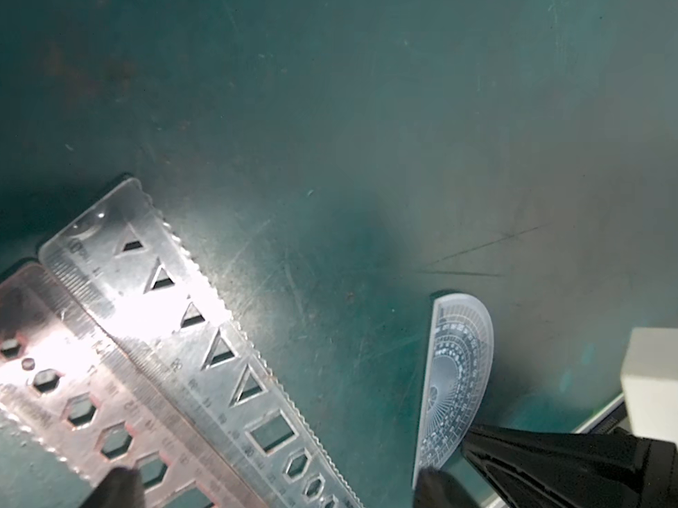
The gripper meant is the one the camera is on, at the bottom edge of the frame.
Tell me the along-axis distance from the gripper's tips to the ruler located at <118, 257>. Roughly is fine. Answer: Approx. 5 centimeters.
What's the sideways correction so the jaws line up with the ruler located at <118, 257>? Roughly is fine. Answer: Best guess: 4 centimeters to the left.
